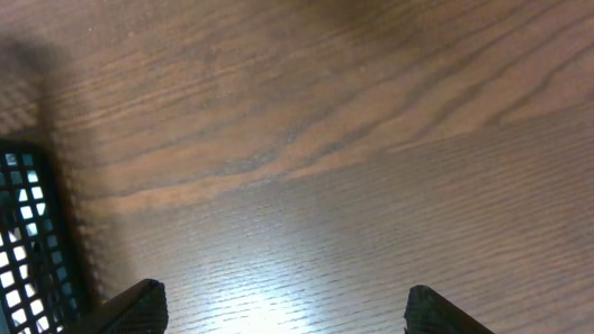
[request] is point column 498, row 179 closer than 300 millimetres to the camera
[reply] Yes.
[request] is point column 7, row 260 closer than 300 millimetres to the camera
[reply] Yes.
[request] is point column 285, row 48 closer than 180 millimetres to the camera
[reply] No.
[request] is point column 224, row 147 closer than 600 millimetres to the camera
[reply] Yes.
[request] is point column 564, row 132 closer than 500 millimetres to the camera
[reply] Yes.
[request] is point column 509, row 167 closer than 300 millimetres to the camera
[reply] Yes.
